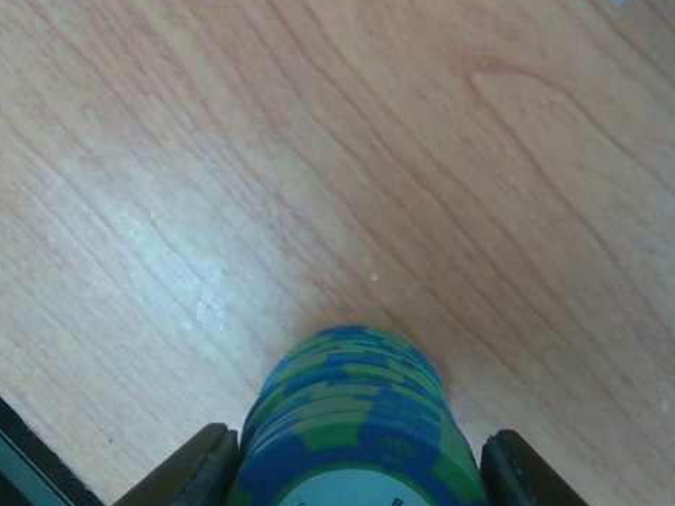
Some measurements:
More than 7 inches between the camera and the table at (545, 132)? Yes or no?

no

Checking: how far is the spot at (651, 351) from my camera right now (inches)?

4.5

Length of the straight line joining the spot at (651, 351) and the table at (545, 132) (inches)?

2.0

The spot at (392, 170) is how far from the spot at (234, 315) (inches)?

1.8

